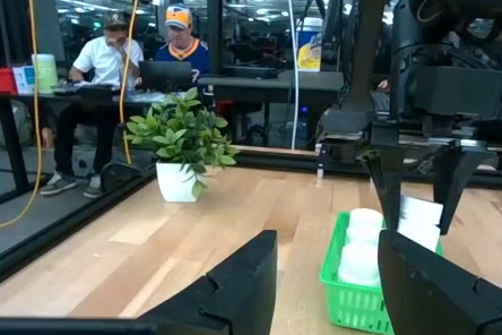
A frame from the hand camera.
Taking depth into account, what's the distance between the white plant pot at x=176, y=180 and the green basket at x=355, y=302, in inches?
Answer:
14.3 in
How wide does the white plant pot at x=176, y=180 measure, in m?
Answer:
0.059 m
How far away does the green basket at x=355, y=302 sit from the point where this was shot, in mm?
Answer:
325 mm
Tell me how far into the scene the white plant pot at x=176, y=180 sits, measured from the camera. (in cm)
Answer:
57.9 cm
